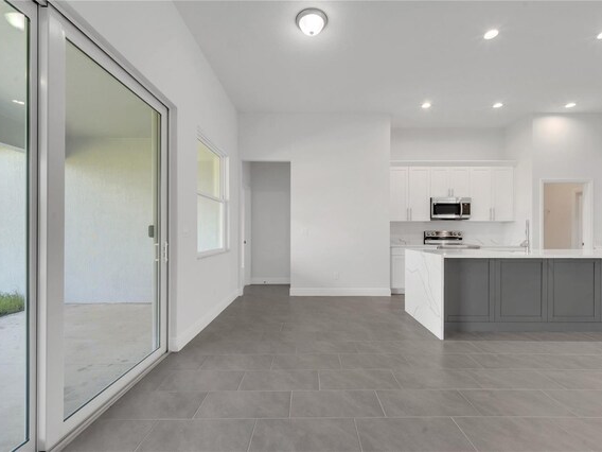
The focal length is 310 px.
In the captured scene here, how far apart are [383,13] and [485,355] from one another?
133 inches

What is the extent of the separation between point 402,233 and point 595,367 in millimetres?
4000

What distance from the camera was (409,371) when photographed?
97.1 inches

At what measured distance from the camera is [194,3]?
291 cm

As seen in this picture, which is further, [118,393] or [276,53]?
[276,53]

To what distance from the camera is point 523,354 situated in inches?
109

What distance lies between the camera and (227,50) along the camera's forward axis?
3.66 meters

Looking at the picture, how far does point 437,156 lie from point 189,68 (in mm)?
5010

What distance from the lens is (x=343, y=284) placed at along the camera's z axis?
5.53 metres

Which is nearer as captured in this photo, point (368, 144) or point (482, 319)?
point (482, 319)

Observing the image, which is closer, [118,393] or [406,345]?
[118,393]

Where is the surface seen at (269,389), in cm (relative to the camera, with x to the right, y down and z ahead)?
(-22, 117, 223)

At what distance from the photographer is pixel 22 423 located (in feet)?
5.14

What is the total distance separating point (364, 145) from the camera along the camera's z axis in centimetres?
557

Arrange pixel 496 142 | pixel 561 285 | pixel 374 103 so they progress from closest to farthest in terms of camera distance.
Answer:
pixel 561 285 → pixel 374 103 → pixel 496 142

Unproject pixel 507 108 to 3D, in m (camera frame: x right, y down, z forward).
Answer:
(3.61, -2.05, 5.30)

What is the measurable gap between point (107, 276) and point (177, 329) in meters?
1.03

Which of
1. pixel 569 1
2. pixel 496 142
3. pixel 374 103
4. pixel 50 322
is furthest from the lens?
pixel 496 142

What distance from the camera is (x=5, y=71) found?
4.88 ft

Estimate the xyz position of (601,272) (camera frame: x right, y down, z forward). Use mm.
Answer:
(3447, 529, 3430)

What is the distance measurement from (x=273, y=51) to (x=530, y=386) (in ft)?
13.3

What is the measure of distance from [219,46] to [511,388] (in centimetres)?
425

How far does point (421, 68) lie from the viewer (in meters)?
4.01
